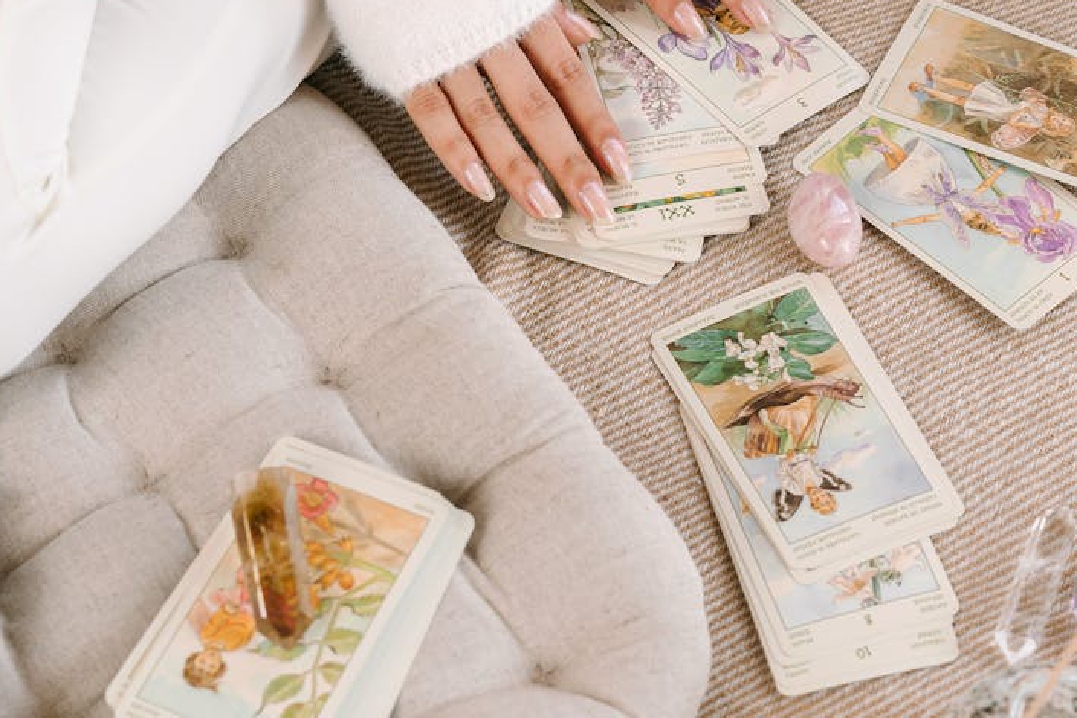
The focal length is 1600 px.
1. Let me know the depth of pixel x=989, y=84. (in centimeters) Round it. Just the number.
63
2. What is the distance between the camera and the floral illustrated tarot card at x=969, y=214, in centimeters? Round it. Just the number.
60
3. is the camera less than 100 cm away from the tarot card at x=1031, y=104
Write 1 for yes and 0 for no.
1
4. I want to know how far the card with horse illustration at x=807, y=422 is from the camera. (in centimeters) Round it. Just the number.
57
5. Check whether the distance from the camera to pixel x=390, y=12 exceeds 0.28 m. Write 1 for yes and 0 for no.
1
